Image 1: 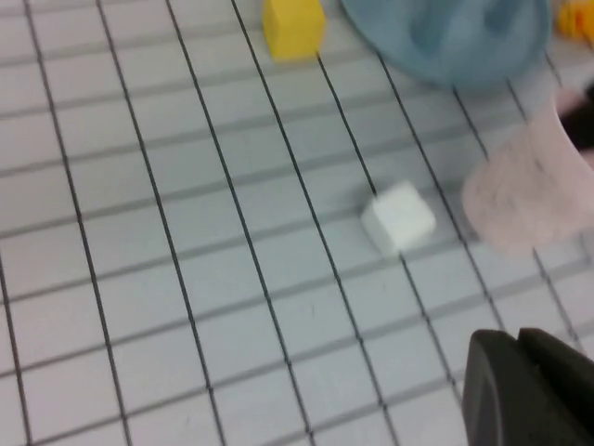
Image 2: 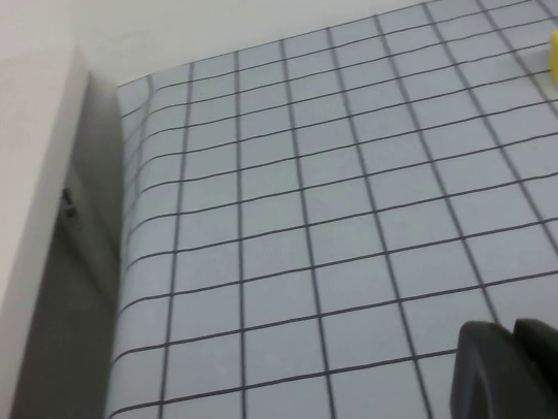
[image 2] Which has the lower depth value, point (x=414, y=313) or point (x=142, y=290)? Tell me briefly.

Going with point (x=414, y=313).

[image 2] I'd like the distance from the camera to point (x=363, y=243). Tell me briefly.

411 mm from the camera.

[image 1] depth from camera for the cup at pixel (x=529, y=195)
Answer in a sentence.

I'd say 354 mm.

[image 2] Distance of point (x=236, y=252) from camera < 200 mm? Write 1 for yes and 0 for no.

0

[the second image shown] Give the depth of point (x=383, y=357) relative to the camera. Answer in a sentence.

It's 345 mm away.

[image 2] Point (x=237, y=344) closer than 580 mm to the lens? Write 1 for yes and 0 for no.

1

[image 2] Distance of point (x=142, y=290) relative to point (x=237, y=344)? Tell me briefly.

86 mm or so.

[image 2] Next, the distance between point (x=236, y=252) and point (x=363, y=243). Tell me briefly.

About 86 mm apart.

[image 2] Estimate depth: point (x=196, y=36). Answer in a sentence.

It's about 639 mm away.

